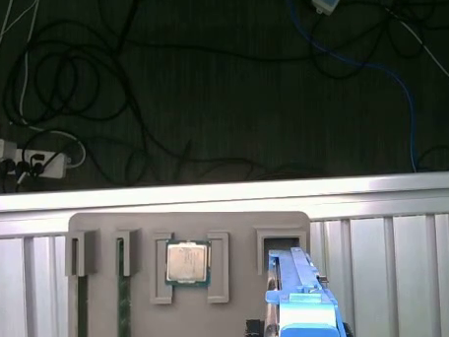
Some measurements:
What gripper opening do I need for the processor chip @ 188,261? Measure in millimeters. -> 35 mm.
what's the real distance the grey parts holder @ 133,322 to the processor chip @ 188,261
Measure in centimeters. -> 7.3 cm.
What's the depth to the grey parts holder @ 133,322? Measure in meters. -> 0.332 m.
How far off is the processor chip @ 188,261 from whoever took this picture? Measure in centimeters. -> 32.5 cm.
